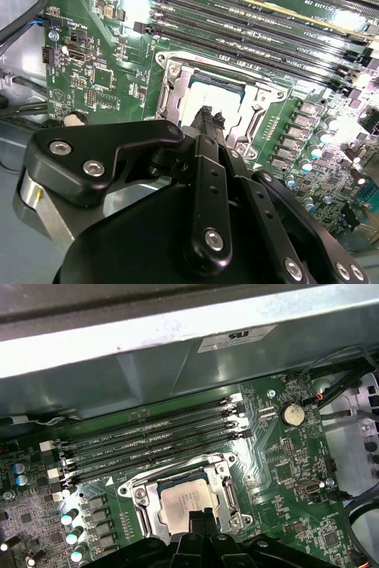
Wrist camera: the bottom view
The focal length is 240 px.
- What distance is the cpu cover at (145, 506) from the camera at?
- 18.9 cm
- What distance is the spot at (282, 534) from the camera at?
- 21.0 cm
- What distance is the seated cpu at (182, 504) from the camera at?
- 18.9 cm
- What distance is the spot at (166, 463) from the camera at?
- 19.5 cm
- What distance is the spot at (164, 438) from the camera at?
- 19.4 cm
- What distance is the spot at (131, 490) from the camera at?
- 18.7 cm
